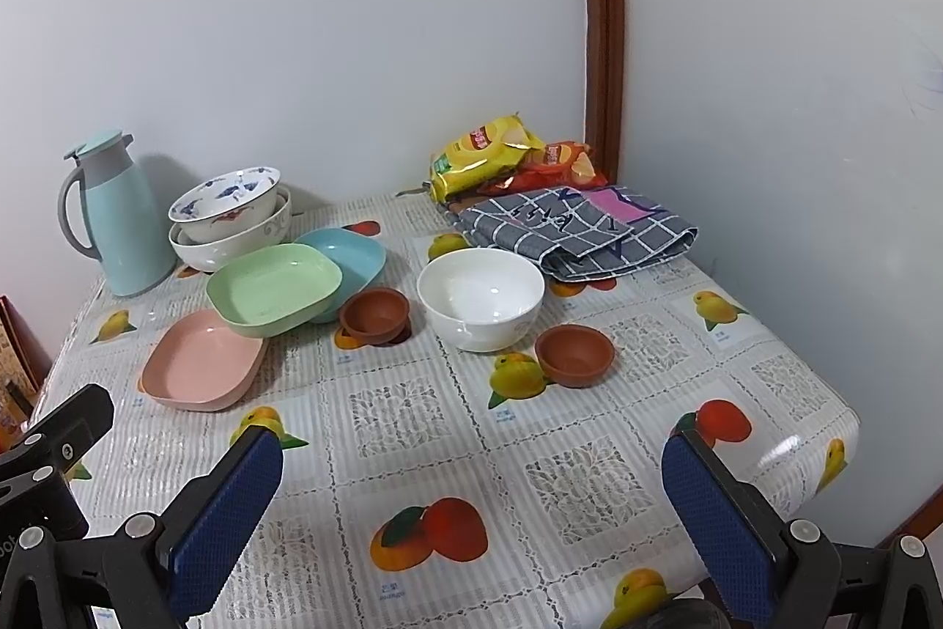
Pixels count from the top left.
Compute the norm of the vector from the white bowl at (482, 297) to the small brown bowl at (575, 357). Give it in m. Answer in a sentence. Measured point to point, the white bowl at (482, 297) and the small brown bowl at (575, 357) are 0.119m apart.
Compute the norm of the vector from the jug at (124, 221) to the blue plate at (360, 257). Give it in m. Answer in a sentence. Measured point to point, the jug at (124, 221) and the blue plate at (360, 257) are 0.366m apart.
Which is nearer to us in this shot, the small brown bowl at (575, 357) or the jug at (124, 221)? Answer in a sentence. When the small brown bowl at (575, 357) and the jug at (124, 221) are compared by distance to the camera, the closer is the small brown bowl.
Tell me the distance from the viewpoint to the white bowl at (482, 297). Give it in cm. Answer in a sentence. The white bowl at (482, 297) lies at roughly 47.1cm from the camera.
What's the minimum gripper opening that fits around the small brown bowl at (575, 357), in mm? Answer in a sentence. The physical width of the small brown bowl at (575, 357) comes out to 70mm.
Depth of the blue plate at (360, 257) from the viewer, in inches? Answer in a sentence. The blue plate at (360, 257) has a depth from the camera of 21.5in.
